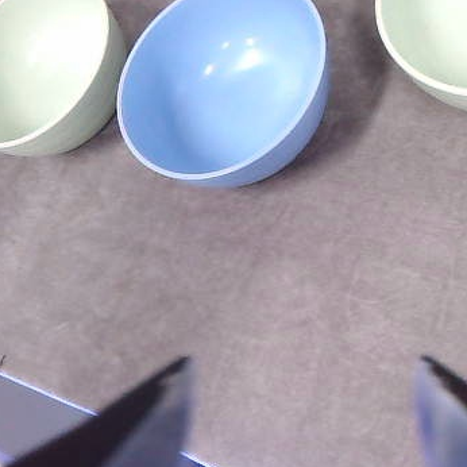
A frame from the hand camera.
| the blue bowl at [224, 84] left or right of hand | left |
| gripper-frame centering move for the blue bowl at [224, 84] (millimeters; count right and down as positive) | (-55, -30) |
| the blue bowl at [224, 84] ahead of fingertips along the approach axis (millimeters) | 315 |
